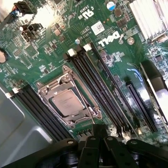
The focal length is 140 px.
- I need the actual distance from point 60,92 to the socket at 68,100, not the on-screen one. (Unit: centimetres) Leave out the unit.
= 1.8
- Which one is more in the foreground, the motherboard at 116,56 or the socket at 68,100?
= motherboard
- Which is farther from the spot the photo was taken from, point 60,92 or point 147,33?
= point 60,92
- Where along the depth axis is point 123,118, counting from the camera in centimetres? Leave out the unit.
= 21.3
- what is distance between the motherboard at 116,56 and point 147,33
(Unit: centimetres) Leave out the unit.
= 4.4
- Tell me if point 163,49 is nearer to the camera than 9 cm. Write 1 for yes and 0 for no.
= 0
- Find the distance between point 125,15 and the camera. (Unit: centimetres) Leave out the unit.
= 15.1
